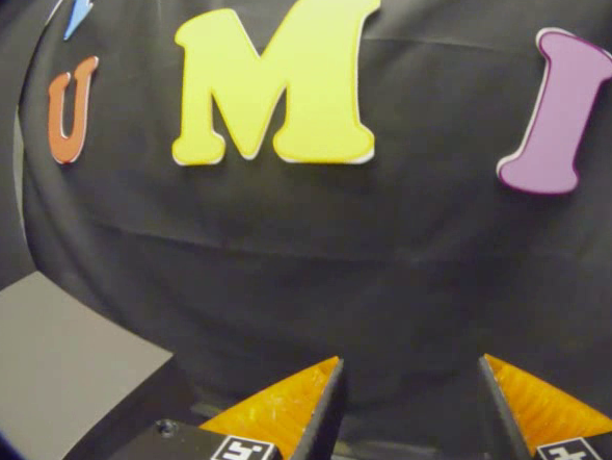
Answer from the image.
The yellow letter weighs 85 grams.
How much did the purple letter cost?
I can't tell the purple letter's price from this picture.
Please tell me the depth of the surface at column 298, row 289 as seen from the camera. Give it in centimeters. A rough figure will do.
approximately 62 cm
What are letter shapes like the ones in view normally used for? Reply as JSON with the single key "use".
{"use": "spelling words or teaching the alphabet"}
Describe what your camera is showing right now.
Colourful letter shapes, including an orange U, a yellow M and a purple I, lie against a dark, slightly wrinkled surface, with my two orange-and-black gripper fingers at the bottom and a plain grey surface at the lower left.
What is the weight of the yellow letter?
The yellow letter weighs 85 grams.
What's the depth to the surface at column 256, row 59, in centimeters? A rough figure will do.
approximately 43 cm
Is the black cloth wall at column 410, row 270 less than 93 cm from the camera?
yes
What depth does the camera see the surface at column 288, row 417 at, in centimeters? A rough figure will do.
approximately 10 cm
